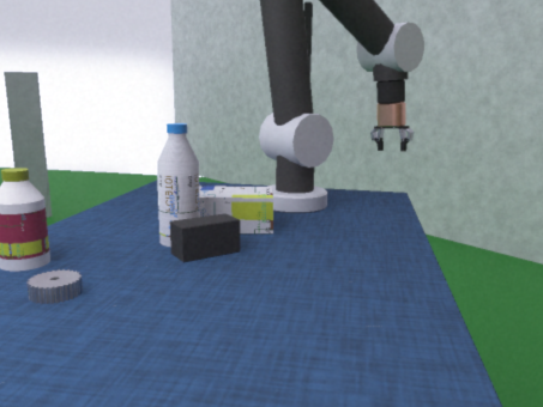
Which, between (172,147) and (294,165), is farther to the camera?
(294,165)

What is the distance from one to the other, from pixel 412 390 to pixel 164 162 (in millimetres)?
474

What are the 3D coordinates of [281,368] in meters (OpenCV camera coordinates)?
(0.008, 0.142, 0.419)

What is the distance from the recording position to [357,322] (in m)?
0.503

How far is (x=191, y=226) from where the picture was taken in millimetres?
670

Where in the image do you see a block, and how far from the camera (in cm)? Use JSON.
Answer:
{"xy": [205, 237], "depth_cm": 68.5}

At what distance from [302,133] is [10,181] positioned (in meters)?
0.494

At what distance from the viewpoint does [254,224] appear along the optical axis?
811mm

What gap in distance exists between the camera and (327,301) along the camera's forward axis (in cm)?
55.5

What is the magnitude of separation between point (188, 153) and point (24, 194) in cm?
21.9

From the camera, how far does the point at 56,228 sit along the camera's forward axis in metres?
0.834

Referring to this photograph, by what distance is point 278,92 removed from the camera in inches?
36.50

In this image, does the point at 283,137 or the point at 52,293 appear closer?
the point at 52,293

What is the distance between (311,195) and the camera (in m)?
0.954

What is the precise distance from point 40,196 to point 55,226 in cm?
20.8

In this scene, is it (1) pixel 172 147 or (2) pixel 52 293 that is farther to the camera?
(1) pixel 172 147

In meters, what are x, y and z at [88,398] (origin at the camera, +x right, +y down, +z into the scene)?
(-0.139, 0.149, 0.379)

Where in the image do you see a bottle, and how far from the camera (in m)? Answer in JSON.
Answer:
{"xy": [176, 181], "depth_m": 0.718}

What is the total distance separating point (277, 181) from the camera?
0.990 meters

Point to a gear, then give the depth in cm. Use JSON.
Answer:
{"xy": [54, 286], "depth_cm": 54.3}
